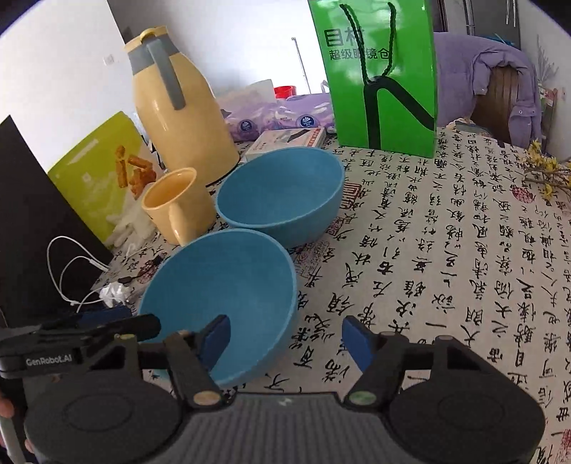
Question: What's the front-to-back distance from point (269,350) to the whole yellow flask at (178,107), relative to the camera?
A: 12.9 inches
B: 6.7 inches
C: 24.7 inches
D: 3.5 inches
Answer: B

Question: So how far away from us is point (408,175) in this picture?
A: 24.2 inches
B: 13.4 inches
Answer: B

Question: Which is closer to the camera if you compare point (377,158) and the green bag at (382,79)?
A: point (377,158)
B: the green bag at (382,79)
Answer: B

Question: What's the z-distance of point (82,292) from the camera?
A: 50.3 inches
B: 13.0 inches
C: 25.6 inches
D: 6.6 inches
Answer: B

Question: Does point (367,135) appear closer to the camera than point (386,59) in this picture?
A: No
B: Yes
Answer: A

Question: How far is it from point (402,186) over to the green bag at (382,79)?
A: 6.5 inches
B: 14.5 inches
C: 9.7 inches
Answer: A

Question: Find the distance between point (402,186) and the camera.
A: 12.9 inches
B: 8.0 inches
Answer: A

